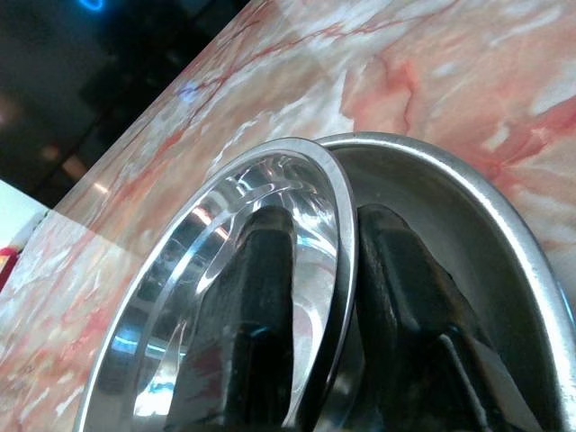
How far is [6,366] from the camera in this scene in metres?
0.401

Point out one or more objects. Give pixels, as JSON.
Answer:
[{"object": "bowl", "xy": [216, 271]}]

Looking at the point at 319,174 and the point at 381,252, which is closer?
the point at 381,252

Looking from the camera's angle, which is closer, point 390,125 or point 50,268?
point 390,125

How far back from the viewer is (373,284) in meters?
0.073

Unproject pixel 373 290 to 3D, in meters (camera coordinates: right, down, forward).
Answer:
(0.017, 0.016, 0.072)

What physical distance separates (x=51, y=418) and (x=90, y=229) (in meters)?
0.293

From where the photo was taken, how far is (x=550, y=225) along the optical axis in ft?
0.389

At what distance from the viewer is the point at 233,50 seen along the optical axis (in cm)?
54.0

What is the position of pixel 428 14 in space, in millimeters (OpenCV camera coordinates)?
(94, -133, 244)

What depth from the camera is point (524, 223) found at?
0.297ft

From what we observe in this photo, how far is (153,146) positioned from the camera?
0.534 metres

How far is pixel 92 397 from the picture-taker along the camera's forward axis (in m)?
0.155

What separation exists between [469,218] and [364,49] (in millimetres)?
212

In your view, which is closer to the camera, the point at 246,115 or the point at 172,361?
the point at 172,361

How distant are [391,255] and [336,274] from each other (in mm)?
13

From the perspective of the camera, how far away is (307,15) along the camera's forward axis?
41.3 centimetres

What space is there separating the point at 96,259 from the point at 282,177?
346 mm
